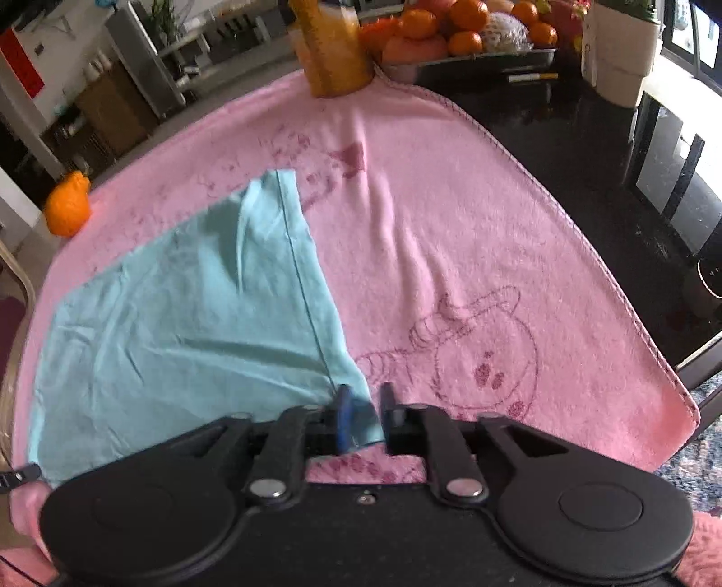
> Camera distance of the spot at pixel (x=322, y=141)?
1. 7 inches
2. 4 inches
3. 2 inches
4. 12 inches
4
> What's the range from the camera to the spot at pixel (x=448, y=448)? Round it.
3 inches
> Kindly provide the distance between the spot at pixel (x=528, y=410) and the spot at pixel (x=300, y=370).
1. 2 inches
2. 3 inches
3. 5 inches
3
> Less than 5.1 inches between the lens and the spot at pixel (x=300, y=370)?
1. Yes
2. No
2
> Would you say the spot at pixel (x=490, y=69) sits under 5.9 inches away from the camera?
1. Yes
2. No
2
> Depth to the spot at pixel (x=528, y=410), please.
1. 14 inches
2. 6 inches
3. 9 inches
2
